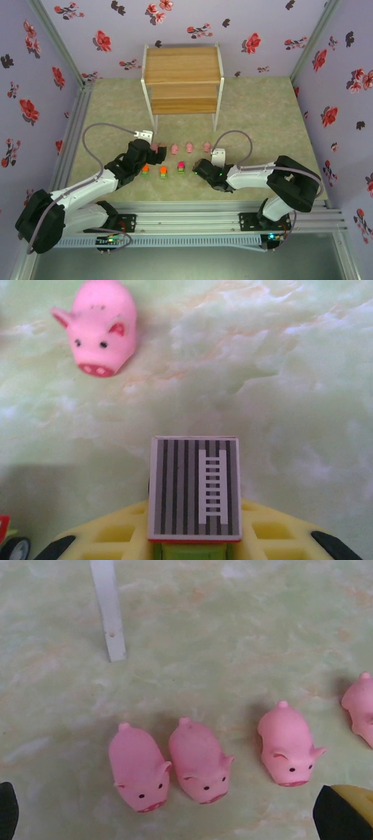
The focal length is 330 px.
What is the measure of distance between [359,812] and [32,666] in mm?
216

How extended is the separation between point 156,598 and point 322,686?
146mm

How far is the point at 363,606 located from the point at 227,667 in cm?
14.0

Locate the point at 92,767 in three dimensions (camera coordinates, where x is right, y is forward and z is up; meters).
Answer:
(-0.059, 0.202, -0.042)

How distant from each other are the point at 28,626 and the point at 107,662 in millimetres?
70

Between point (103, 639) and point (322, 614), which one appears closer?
point (103, 639)

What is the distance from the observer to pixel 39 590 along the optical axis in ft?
0.839

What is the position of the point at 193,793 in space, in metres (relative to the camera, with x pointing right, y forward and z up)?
(0.004, 0.187, -0.052)

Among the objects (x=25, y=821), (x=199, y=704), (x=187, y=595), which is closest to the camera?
(x=25, y=821)

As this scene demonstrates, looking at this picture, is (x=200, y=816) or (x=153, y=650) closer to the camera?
(x=200, y=816)

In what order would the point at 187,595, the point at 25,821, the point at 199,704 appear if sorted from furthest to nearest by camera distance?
the point at 187,595 → the point at 199,704 → the point at 25,821

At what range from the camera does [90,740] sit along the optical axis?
0.209 meters

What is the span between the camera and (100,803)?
0.634 feet

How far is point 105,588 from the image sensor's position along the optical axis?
0.168 meters

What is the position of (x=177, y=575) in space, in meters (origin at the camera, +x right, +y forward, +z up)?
(-0.008, 0.278, 0.109)

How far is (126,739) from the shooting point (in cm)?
18.7

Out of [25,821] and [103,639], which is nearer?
[25,821]

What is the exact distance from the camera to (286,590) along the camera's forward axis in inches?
11.15

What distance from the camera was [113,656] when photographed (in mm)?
224

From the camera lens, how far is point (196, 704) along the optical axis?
8.97 inches

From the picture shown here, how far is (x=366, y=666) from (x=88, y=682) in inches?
8.24

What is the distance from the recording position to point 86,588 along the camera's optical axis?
10.32 inches

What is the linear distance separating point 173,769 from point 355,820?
5.28 inches
